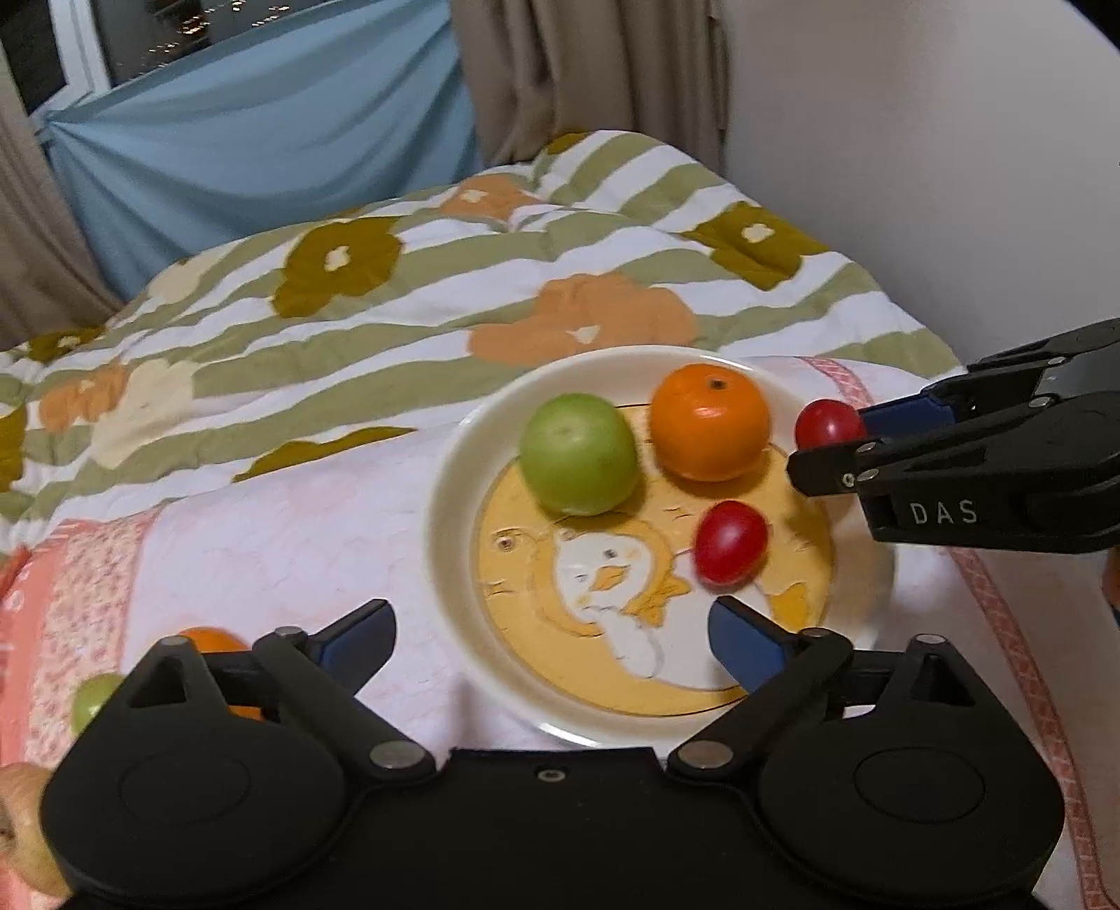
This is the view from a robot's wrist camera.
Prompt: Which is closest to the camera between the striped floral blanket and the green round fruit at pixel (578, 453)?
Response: The green round fruit.

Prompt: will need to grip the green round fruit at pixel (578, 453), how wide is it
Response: 4.9 cm.

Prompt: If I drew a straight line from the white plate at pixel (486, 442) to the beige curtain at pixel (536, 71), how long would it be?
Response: 100.8 cm.

